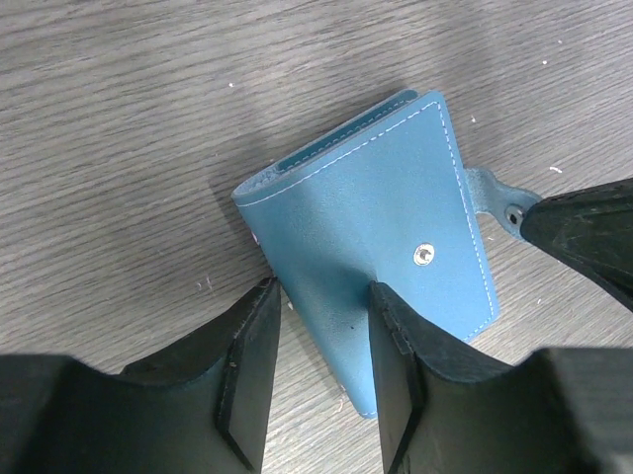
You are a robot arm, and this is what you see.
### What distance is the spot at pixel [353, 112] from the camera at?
5.8 inches

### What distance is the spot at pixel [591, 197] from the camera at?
4.9 inches

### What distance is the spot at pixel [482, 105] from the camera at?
6.8 inches

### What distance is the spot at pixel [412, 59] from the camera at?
6.0 inches

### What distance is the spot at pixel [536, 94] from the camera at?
7.2 inches

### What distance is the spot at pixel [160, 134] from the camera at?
4.9 inches

